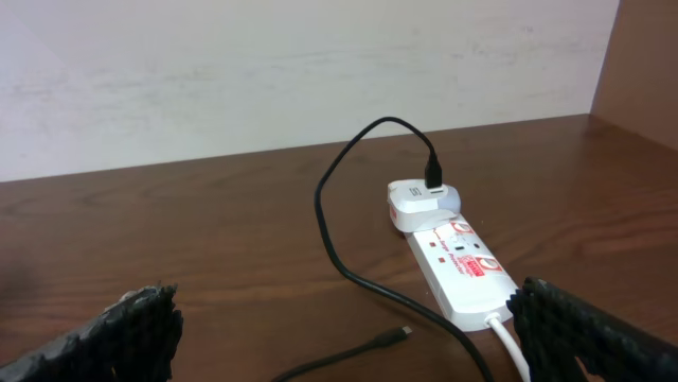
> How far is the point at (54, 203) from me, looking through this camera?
~20.3 inches
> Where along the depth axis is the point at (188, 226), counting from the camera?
~17.1 inches
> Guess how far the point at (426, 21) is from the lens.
~21.6 inches
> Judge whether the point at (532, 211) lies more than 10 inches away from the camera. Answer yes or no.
yes
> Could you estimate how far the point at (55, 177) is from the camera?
~23.4 inches
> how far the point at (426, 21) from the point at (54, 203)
~25.3 inches
